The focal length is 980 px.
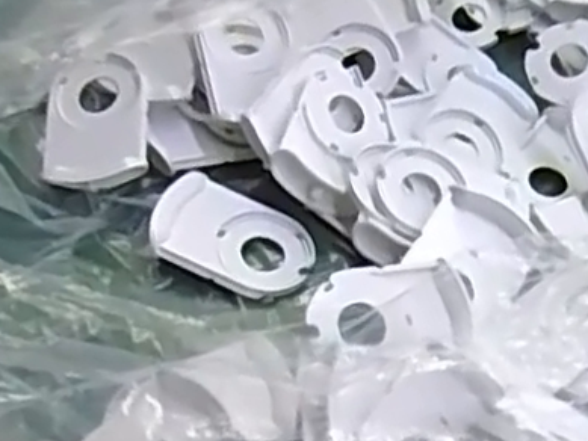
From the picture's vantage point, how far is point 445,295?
487 millimetres

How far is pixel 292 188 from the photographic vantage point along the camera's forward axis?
0.538 metres

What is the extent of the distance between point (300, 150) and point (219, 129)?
6.8 centimetres

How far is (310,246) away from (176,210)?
2.91 inches

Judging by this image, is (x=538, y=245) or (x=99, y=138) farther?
(x=99, y=138)

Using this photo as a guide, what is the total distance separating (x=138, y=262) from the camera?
0.525 metres

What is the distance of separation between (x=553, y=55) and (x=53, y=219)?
0.317m

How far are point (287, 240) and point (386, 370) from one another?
0.123m

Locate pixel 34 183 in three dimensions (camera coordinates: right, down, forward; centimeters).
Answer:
(-14.2, -2.0, 55.3)

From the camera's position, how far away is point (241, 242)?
52.9cm

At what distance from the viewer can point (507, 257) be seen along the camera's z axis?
1.649 feet

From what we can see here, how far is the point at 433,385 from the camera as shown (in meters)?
0.445

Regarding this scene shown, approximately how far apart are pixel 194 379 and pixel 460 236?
6.27 inches

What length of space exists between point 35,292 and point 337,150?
0.177 m

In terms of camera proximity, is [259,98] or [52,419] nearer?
[52,419]

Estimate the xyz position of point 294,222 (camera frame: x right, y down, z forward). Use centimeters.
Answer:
(0.0, 0.1, 53.9)

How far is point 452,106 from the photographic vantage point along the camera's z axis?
0.596 m

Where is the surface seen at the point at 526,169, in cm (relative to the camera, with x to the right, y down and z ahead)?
(13.7, -3.0, 57.2)

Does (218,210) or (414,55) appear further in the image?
(414,55)

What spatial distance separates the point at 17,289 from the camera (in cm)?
47.6

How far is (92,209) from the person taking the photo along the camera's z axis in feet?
1.762

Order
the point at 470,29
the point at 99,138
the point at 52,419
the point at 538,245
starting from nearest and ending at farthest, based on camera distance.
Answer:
the point at 52,419
the point at 538,245
the point at 99,138
the point at 470,29

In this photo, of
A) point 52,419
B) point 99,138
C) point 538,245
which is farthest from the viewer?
point 99,138
